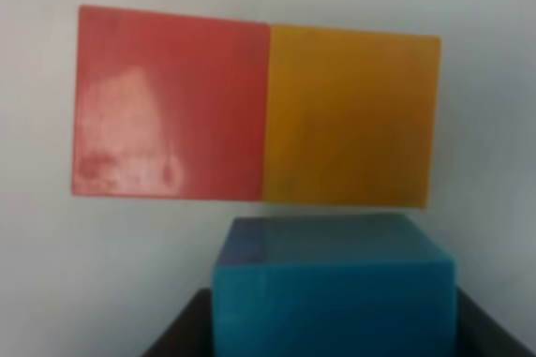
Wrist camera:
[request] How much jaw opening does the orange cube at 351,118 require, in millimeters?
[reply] 39mm
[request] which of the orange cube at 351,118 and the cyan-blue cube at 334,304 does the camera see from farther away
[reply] the orange cube
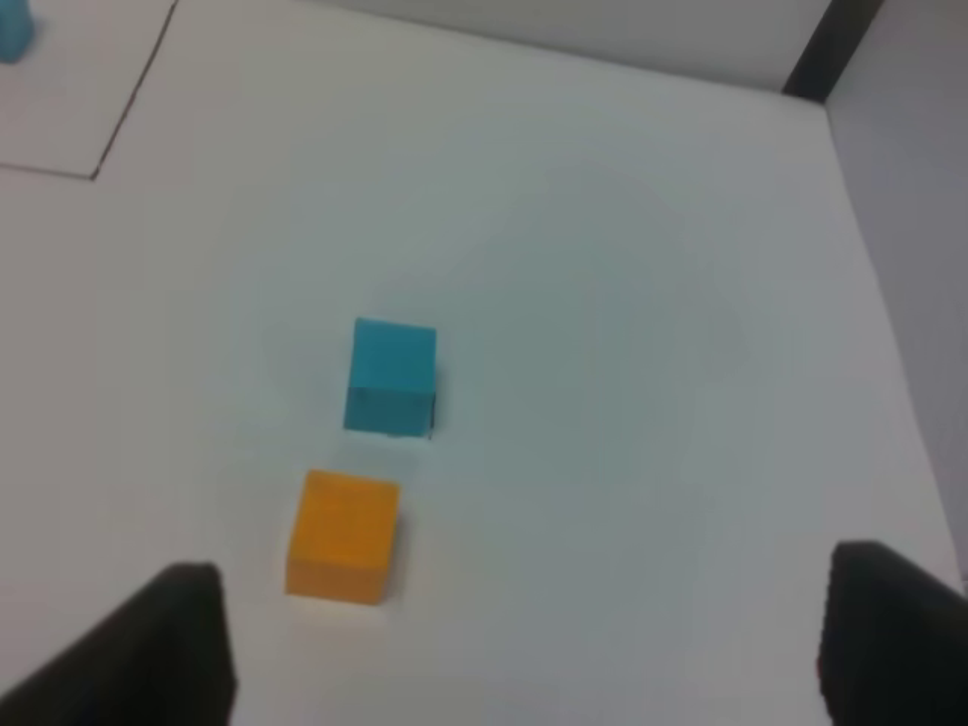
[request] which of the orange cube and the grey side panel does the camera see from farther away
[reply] the grey side panel
